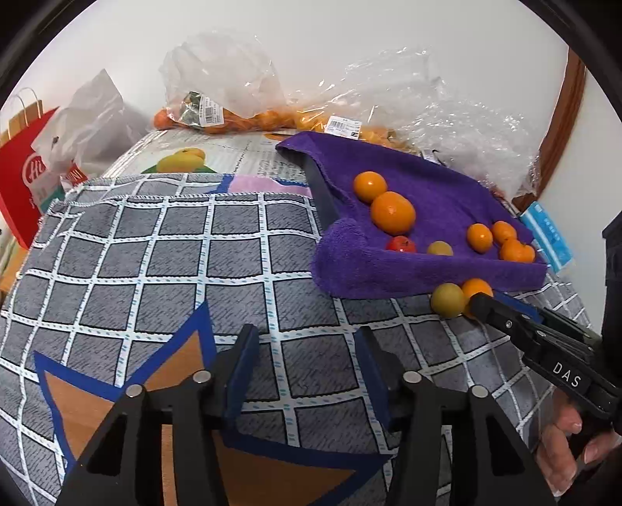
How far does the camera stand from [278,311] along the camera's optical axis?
13.5cm

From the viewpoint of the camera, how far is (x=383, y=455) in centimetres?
8.7

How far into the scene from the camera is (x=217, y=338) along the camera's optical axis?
4.61 inches

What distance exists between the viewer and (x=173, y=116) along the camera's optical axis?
0.256 meters

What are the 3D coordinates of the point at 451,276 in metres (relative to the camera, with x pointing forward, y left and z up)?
(0.153, -0.107, -0.004)

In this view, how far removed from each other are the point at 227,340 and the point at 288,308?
0.131 ft

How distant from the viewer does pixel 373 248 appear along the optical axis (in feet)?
0.424

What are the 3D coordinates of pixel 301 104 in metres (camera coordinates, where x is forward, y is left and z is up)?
(0.343, 0.009, 0.287)

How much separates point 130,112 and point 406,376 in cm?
62.4

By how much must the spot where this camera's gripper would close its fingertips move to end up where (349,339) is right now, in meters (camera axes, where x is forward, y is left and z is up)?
(0.002, -0.025, -0.005)

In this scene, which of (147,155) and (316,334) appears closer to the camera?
(316,334)

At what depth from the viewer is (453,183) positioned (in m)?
0.322

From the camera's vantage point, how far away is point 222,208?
18.3 cm

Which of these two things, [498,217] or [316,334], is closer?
[316,334]

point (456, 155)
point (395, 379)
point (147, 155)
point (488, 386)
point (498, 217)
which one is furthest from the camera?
point (456, 155)

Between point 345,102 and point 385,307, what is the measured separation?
1.157 ft

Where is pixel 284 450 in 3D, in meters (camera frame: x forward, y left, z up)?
(0.084, 0.010, -0.080)

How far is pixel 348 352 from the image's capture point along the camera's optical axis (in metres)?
0.126

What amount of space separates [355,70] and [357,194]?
10.58 inches

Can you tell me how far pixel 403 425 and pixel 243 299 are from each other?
0.107m

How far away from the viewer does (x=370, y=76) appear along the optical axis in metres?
0.293

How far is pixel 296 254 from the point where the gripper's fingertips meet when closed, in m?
0.058

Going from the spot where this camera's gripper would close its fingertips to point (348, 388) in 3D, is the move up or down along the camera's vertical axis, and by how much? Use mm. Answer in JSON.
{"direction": "down", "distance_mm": 26}

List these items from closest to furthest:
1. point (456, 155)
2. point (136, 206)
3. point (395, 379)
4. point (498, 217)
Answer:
point (395, 379) → point (136, 206) → point (498, 217) → point (456, 155)

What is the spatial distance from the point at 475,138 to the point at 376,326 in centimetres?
40.6

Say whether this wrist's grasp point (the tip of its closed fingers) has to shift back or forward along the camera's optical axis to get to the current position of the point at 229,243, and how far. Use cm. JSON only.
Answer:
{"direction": "forward", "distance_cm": 3.2}

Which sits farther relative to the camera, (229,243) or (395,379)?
(229,243)
